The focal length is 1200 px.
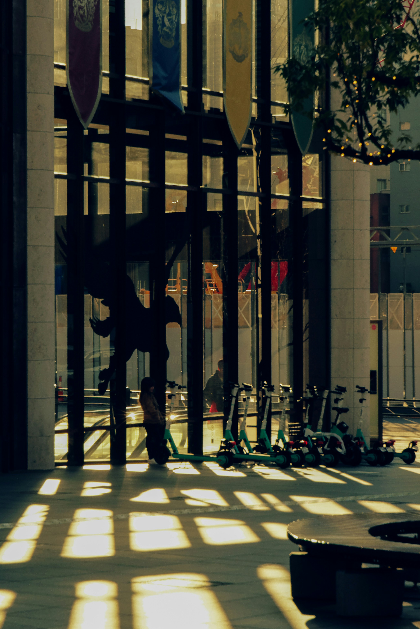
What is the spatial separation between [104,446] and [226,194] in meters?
5.06

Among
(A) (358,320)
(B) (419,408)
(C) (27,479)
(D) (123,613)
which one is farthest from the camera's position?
(B) (419,408)

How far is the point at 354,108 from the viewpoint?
31.5ft

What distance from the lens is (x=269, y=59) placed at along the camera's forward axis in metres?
21.9

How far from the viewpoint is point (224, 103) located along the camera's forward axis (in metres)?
20.8

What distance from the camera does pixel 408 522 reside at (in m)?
8.82

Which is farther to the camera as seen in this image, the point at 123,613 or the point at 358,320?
the point at 358,320

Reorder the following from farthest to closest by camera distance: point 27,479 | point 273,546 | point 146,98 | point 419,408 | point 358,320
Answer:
point 419,408
point 358,320
point 146,98
point 27,479
point 273,546

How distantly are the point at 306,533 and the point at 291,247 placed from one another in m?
14.8

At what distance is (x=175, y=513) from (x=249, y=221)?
31.9ft

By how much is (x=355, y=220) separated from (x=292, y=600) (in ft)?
51.5

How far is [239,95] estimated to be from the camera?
828 inches

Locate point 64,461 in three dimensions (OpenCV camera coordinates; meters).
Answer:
(-2.24, 2.27, 18.56)

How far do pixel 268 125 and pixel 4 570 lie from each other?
1408cm

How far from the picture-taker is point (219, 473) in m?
17.9

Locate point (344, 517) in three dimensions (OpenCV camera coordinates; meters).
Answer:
(1.03, 1.56, 9.27)

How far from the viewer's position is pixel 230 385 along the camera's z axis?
21176 mm

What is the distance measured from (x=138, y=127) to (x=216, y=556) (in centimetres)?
1069

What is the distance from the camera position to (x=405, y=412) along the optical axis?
101 ft

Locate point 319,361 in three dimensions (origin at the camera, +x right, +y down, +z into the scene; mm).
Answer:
(2110, 911, 23226)

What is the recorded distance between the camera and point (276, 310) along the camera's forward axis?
22382mm

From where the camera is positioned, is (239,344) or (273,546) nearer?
(273,546)
